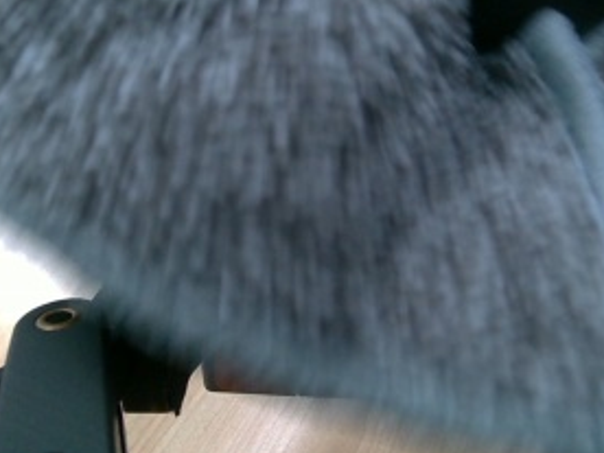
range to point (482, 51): 7 cm
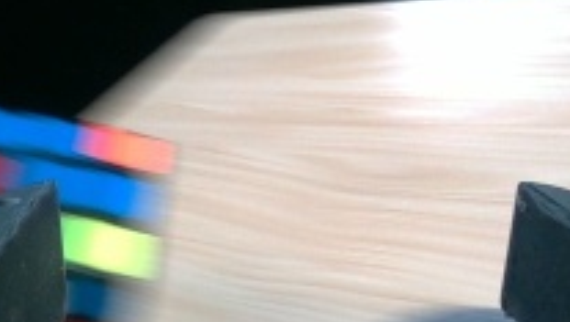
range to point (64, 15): 108 cm
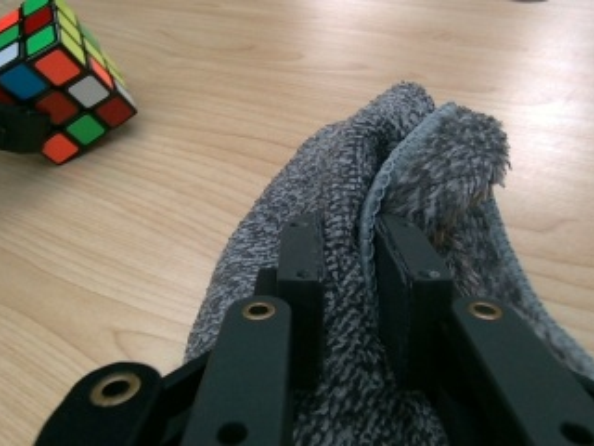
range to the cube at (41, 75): 20 cm
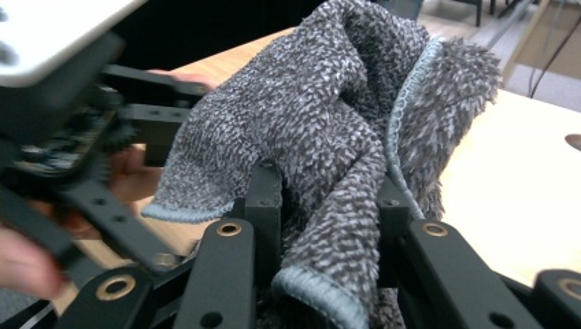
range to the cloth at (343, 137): 8 cm
